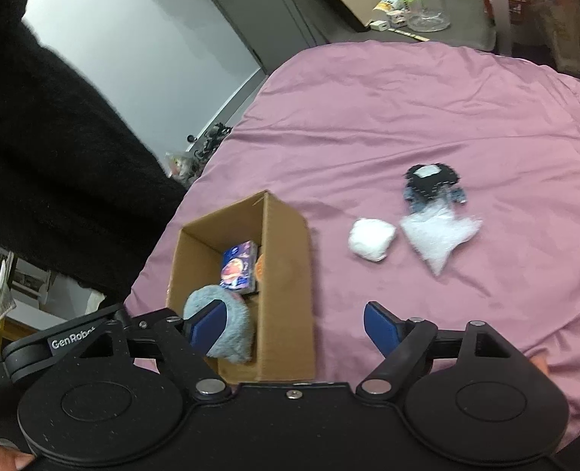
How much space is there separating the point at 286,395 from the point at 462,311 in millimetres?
245

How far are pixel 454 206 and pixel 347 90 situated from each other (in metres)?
0.302

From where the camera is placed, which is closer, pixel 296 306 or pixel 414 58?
pixel 296 306

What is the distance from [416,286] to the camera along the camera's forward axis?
267mm

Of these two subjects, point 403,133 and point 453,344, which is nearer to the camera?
point 453,344

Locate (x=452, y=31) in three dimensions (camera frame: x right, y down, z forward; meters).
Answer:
(0.382, -0.484, 0.454)

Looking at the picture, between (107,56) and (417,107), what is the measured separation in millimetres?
1347

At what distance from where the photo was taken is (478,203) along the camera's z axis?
0.875 ft

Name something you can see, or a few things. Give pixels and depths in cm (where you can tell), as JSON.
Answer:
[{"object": "pink bed cover", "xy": [419, 112], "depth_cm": 36.8}, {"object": "clear plastic-looking pouch", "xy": [440, 237]}]

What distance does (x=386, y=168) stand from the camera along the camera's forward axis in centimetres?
35.1

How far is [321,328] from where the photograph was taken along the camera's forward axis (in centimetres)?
29.9

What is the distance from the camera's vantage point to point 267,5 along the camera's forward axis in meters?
1.048

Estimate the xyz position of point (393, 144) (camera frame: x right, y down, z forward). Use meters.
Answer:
(0.145, -0.128, 0.364)

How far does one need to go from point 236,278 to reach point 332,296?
0.129 metres

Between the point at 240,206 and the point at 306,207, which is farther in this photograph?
the point at 306,207

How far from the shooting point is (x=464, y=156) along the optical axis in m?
0.298

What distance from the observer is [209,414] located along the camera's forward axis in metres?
0.047

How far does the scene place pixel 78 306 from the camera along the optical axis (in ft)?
4.984
